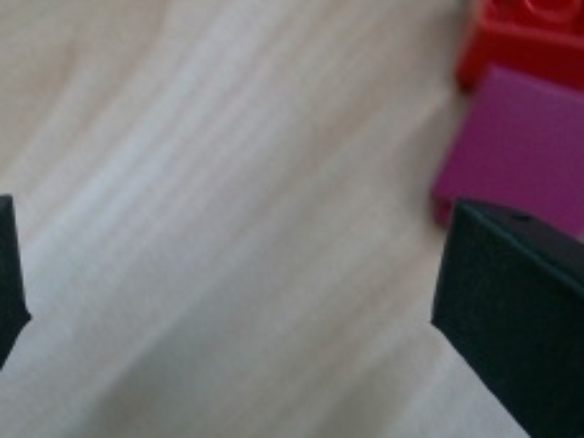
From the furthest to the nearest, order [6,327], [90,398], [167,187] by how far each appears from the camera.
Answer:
1. [167,187]
2. [90,398]
3. [6,327]

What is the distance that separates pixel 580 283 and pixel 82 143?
0.398 feet

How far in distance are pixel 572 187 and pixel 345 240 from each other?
1.96 inches

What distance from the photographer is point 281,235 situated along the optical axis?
0.455 ft

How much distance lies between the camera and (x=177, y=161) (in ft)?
0.478

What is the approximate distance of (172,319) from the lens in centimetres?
12.6

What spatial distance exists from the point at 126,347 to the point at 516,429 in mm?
86

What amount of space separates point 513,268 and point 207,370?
7.0cm

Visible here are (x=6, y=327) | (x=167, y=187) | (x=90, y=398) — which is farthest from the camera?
(x=167, y=187)

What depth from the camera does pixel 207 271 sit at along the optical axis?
0.435 ft

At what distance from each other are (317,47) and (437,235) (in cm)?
6.6

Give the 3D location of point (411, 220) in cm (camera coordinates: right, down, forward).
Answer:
(2.9, 0.1, 14.4)

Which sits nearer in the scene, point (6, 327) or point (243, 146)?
point (6, 327)

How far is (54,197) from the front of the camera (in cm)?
13.8

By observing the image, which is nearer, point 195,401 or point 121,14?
point 195,401

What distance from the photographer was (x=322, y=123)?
0.508 ft

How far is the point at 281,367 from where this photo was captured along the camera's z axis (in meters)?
0.124

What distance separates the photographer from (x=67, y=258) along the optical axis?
130 mm

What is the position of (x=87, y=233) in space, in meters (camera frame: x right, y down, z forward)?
(-0.052, 0.003, 0.134)

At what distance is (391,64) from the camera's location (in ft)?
0.543

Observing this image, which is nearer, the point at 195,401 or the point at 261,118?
the point at 195,401

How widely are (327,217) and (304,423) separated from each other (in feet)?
0.165

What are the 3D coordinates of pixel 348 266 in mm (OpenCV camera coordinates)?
(13, 11, 136)
